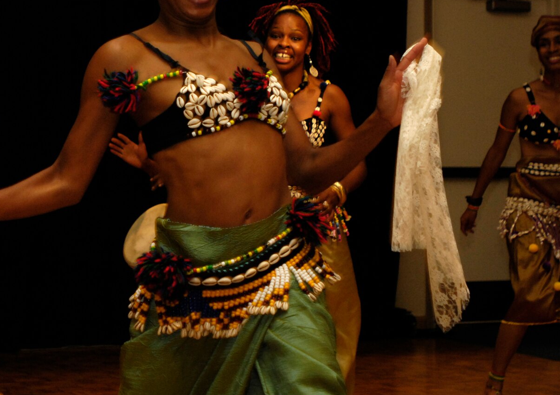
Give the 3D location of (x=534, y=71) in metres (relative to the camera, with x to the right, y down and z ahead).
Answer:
(1.94, -0.96, 8.51)

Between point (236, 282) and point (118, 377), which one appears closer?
point (236, 282)

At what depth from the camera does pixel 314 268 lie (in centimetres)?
257

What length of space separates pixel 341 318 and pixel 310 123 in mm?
767

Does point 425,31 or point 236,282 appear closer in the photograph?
point 236,282

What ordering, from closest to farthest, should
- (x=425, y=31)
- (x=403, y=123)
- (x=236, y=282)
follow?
(x=236, y=282) → (x=403, y=123) → (x=425, y=31)

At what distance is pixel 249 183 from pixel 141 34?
18.4 inches

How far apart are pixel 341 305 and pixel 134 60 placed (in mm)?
1822

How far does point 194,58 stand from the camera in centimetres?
264

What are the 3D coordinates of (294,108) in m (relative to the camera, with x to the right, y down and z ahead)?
(0.06, -0.35, 4.37)

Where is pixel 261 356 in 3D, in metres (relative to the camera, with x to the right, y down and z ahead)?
(-0.04, 0.35, 2.45)

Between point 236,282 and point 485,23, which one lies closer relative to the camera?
point 236,282

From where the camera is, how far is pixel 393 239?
4181 millimetres

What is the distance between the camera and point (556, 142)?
5315 mm

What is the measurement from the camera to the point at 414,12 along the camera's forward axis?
8.14 m

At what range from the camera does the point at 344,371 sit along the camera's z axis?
4.04m

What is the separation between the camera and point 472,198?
18.1ft

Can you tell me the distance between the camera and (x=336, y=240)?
3787mm

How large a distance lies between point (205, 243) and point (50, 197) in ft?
1.22

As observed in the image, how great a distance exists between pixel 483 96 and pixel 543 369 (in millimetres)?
2568

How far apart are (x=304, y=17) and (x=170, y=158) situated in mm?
1928

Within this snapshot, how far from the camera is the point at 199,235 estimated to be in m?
2.50

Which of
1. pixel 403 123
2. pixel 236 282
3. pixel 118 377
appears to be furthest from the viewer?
pixel 118 377
